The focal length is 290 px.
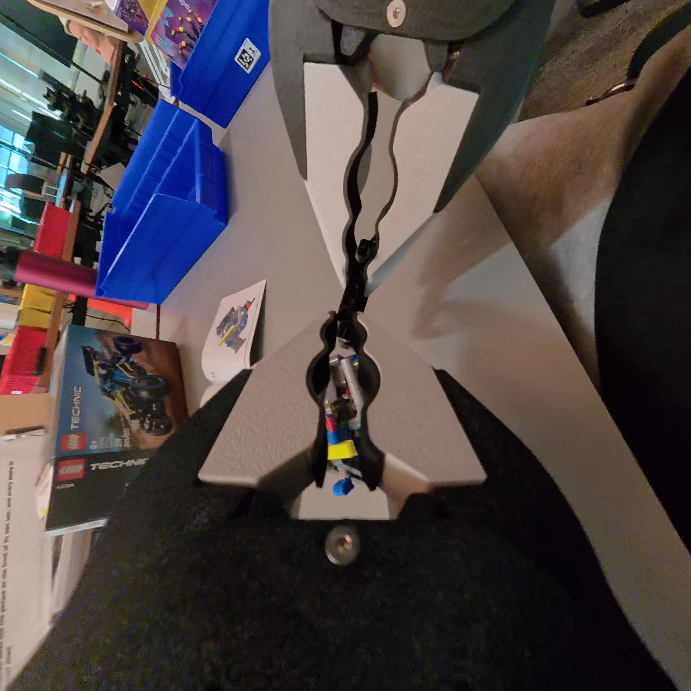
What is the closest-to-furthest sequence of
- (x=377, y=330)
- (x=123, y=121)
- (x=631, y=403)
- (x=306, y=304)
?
(x=377, y=330), (x=631, y=403), (x=306, y=304), (x=123, y=121)

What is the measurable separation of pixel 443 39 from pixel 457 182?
4.2 centimetres

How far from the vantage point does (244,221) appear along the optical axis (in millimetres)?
427

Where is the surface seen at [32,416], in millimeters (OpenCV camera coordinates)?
(-428, 97, 396)

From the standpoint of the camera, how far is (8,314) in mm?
1663

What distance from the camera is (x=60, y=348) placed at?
39.7 cm

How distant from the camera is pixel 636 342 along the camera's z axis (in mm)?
147

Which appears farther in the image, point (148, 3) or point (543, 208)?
point (148, 3)

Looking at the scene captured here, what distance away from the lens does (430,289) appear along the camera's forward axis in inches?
8.64

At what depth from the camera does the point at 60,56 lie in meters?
3.789

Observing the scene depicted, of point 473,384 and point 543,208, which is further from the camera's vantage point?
point 543,208

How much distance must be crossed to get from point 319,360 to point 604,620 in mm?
83

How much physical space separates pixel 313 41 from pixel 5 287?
5474mm

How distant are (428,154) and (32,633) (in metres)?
0.582

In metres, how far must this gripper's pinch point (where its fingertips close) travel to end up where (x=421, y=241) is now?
0.121

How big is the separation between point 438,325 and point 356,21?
0.161m

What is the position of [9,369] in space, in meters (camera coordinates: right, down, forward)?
(-1.519, 0.107, 1.312)

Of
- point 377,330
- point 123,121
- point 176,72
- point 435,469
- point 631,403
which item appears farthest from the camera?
point 123,121

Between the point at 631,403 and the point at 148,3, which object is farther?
the point at 148,3

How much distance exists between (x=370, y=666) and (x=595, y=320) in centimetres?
20.5

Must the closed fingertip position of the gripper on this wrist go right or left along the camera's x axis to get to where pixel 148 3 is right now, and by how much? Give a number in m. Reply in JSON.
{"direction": "left", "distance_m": 0.312}

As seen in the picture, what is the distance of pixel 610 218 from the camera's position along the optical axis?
17.0 centimetres

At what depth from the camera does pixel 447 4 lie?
0.279 ft

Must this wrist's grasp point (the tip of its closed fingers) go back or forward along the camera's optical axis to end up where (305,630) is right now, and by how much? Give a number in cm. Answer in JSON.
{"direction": "back", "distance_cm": 11.2}

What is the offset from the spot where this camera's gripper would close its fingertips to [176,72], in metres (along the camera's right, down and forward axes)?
(-0.336, -0.529, 0.426)

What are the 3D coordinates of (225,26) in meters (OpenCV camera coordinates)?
(-0.197, -0.523, 0.476)

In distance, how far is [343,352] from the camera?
0.263m
